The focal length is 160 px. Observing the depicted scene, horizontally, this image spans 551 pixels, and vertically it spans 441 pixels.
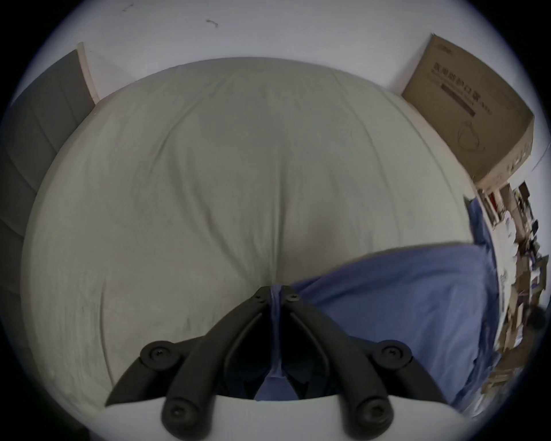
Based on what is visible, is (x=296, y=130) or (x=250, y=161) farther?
(x=296, y=130)

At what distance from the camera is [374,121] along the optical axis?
231 millimetres

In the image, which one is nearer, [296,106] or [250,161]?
[250,161]

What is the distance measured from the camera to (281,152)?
15.2cm

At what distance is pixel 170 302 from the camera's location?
8.6 cm

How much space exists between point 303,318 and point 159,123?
27.0 centimetres

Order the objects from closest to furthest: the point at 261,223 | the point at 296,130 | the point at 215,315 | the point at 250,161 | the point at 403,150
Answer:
1. the point at 215,315
2. the point at 261,223
3. the point at 250,161
4. the point at 296,130
5. the point at 403,150

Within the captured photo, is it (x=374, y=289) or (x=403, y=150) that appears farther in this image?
(x=403, y=150)

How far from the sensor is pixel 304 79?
0.284 metres

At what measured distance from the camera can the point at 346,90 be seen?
0.296 m

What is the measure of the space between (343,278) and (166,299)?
13.0 cm

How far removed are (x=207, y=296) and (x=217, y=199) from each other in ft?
0.235

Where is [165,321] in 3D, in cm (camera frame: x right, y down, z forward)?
(-7.3, 6.7, 7.9)

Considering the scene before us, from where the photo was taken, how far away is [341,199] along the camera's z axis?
0.136 metres

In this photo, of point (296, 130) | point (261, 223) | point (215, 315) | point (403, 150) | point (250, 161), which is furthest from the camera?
point (403, 150)

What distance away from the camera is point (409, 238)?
12.8cm

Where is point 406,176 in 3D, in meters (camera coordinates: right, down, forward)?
(0.179, -0.061, 0.171)

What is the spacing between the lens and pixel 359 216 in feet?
0.428

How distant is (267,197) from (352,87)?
1.540ft

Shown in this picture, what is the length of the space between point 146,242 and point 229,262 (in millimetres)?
70

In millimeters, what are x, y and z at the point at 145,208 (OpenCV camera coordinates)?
(-111, -11, 111)

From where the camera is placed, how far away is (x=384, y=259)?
120 mm

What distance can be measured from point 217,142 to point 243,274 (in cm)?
13.2
